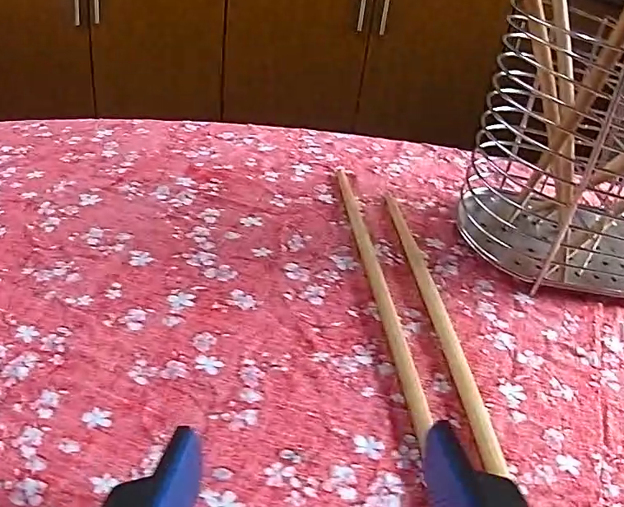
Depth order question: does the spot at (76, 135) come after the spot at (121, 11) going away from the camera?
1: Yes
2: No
2
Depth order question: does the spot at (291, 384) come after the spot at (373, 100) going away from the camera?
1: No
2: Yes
1
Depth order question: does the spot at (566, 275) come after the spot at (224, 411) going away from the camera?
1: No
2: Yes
2
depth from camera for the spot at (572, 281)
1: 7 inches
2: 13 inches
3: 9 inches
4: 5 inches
3
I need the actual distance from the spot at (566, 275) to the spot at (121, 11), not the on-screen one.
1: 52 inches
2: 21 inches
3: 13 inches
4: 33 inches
1
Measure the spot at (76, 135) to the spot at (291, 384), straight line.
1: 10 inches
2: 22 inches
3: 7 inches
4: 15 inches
1
